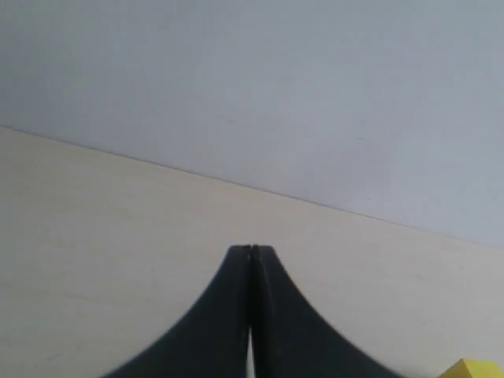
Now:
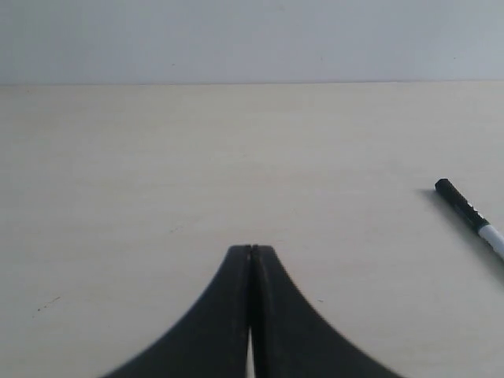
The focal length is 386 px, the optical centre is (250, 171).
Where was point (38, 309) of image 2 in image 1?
out of view
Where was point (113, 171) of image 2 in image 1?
[14, 266]
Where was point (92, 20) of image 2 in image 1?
[45, 84]
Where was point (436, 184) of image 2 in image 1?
hidden
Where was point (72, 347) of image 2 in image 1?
out of view
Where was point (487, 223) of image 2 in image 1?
out of view
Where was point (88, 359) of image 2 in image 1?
out of view
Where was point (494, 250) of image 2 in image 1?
out of view
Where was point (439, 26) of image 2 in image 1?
[363, 175]
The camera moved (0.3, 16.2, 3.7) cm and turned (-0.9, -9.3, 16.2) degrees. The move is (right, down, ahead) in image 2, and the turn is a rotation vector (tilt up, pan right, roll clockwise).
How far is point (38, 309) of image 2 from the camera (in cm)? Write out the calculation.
Same point in image 1: out of view, so can't triangulate
Depth ≈ 29.7 cm
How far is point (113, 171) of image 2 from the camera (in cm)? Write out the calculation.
Same point in image 1: (14, 266)
Lens distortion: small
With the camera's turn undone = (14, 266) rotated by (0.9, 9.3, -16.2) degrees = (124, 302)
Disparity in y = 302 - 171 = 131 px
Pixels from centre = 302 - 171 = 131 px
Depth = (focal length · move down - pixels from centre · move ahead) / disparity = (386 · 16.2 - 131 · 3.7) / 131 = (6253.2 - 484.7) / 131 = 5768.5 / 131 = 44.0 cm
